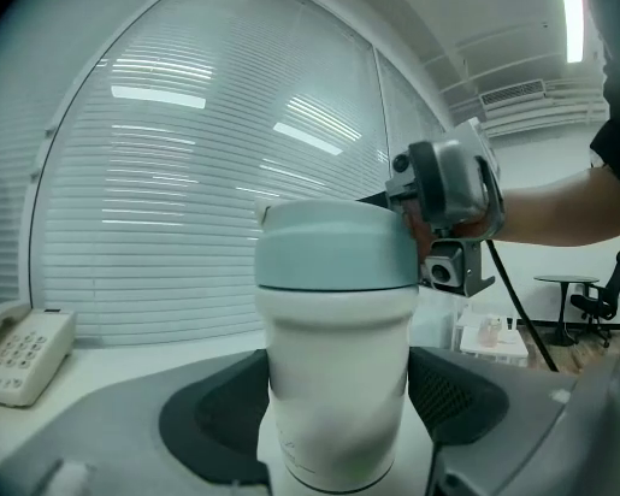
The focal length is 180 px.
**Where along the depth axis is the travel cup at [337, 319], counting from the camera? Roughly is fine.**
2 inches

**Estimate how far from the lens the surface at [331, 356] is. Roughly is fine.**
2 inches

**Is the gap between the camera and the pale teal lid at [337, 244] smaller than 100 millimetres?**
Yes

